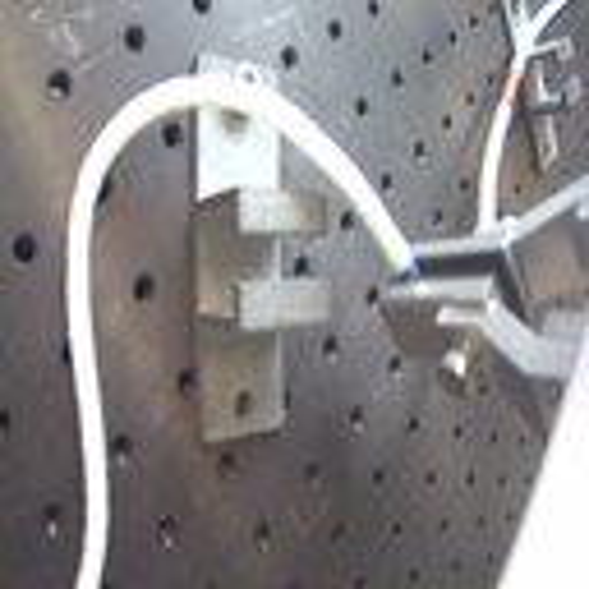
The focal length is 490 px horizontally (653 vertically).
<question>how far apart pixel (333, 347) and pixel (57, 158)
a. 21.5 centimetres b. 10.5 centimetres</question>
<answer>b.</answer>
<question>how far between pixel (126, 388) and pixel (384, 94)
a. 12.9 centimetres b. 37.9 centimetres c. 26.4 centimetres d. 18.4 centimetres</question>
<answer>a.</answer>
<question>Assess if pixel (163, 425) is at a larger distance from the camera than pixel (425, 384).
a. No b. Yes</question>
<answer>a.</answer>
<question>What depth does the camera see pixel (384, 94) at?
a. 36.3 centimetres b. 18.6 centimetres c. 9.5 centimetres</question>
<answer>b.</answer>
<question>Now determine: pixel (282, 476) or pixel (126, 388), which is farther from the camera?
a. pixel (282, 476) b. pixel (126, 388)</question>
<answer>a.</answer>
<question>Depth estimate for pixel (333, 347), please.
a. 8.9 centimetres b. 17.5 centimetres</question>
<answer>b.</answer>
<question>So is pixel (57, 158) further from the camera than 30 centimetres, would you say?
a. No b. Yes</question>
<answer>a.</answer>
